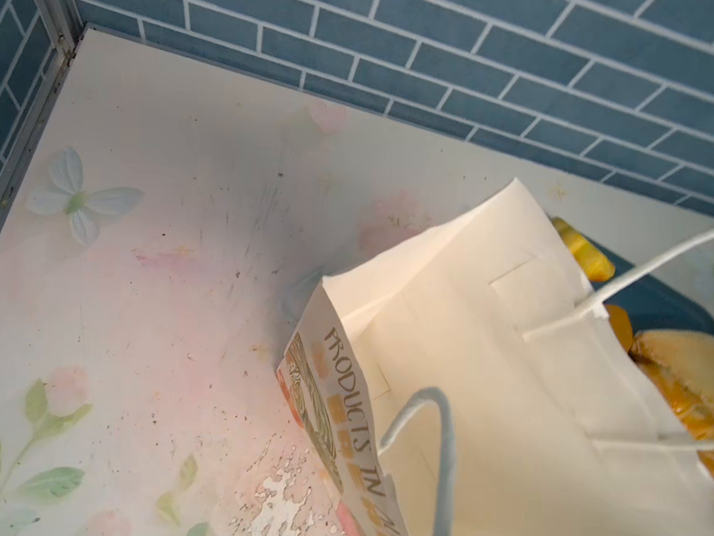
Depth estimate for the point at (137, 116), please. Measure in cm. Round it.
About 49 cm
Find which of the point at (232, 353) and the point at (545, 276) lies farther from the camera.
The point at (232, 353)
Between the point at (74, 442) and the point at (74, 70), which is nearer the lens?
The point at (74, 442)
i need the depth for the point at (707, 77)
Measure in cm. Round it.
About 54 cm
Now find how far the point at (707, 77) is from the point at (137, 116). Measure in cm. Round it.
About 65 cm
